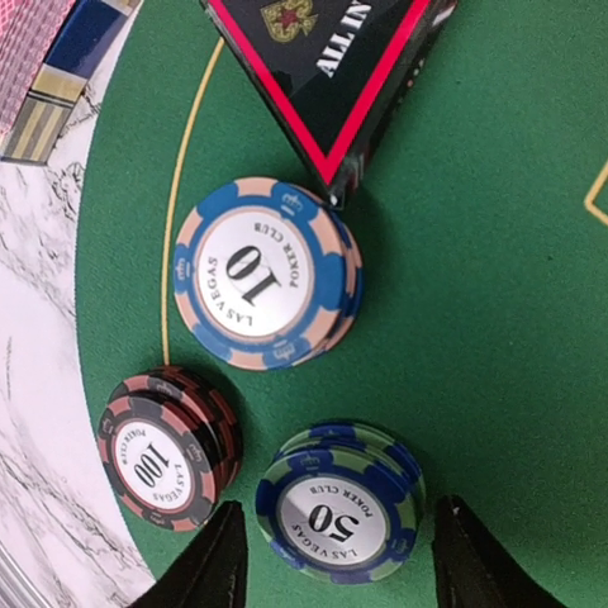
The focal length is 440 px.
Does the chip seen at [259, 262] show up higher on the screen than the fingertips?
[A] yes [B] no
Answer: A
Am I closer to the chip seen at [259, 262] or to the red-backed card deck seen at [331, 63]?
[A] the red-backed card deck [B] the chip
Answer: B
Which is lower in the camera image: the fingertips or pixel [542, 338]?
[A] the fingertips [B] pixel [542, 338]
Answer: A
